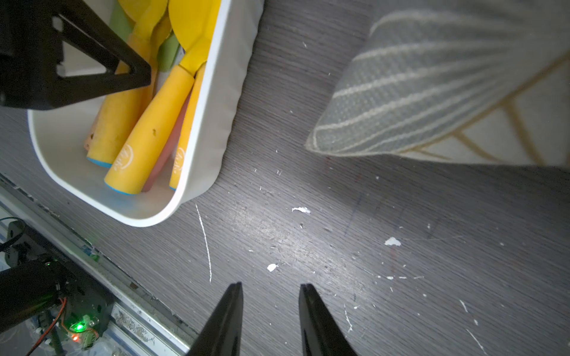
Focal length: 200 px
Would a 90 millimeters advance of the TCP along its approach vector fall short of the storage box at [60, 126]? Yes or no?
Yes

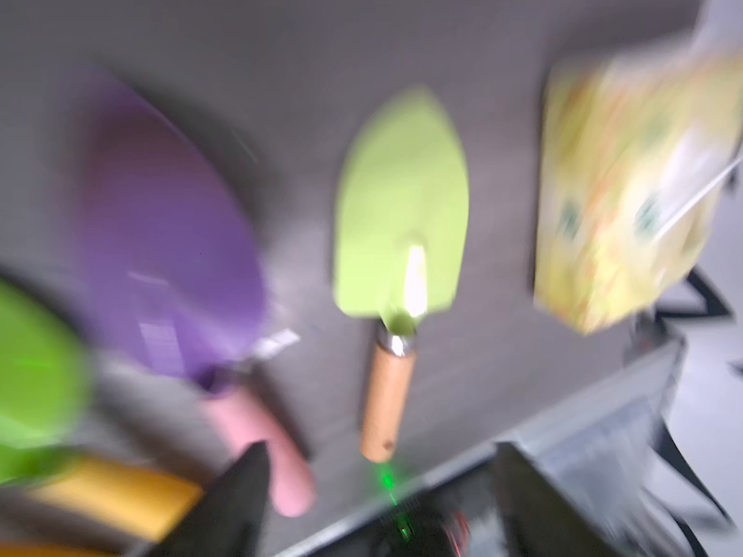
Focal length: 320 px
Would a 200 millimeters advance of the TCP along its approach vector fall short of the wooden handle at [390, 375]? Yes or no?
No

